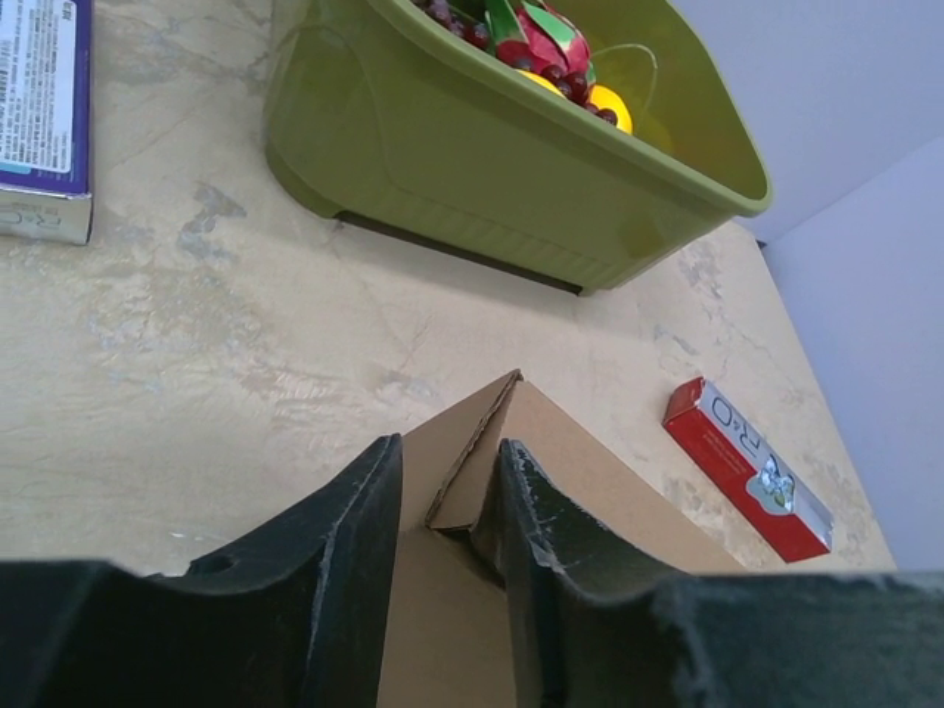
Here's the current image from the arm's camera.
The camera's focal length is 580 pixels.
Which is positioned farther from the gripper's fingertips, the red carton near <710, 428> or the paper box near <447, 655>? the red carton
Reply with right or left: which side of the purple carton near <44, 33> is the green tub near <398, 126> on in the image? right
With the purple carton near <44, 33> as the fixed target, is the red carton near <710, 428> moved down or up in the image? up
To land on the green tub near <398, 126>, should the paper box near <447, 655> move up or down on screen? up
Assess: does a 15 cm forward motion of the gripper leave the fingertips short of the green tub near <398, 126>? yep
What depth direction, closer to the camera or farther from it, takes the purple carton near <44, 33> to the paper box near <447, 655>? closer
